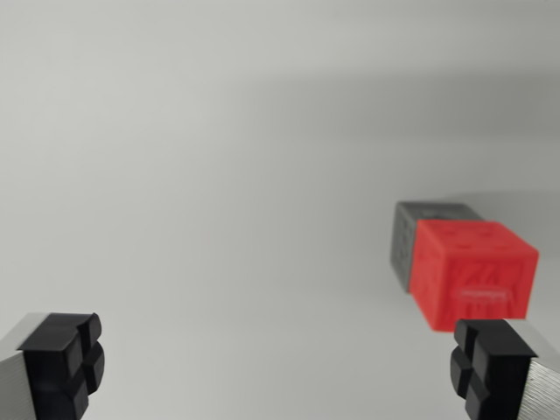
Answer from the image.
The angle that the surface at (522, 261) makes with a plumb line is 85 degrees.
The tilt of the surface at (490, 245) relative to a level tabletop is 88 degrees.
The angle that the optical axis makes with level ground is 72 degrees.
